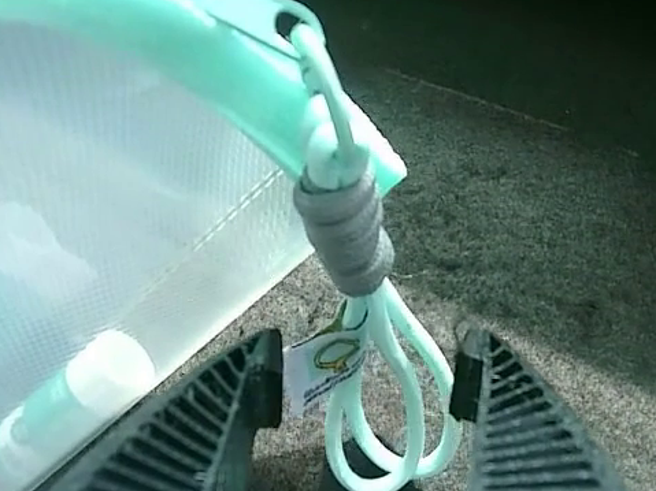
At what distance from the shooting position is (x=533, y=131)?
280 millimetres

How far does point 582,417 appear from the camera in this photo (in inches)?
8.56

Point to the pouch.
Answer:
(82,183)

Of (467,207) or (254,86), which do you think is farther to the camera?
(467,207)

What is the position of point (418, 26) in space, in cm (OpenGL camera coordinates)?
(4.6, 11.2, -32.0)

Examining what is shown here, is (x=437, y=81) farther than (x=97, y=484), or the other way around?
(x=437, y=81)

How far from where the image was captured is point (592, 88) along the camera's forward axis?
289mm

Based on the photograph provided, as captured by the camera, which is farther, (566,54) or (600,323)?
(566,54)

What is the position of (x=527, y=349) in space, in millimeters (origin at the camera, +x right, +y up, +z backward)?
(73, -38, -230)

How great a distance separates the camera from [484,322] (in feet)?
0.78

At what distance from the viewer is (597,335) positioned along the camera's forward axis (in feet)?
0.76

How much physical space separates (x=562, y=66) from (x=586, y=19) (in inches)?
1.36

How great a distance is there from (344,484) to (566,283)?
113 millimetres

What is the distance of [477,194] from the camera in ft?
0.87

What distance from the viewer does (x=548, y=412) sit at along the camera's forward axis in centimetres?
10.6

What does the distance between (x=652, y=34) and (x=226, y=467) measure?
299 mm

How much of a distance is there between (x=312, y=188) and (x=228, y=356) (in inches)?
1.42

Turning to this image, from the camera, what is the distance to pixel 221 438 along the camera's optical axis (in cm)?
9.9
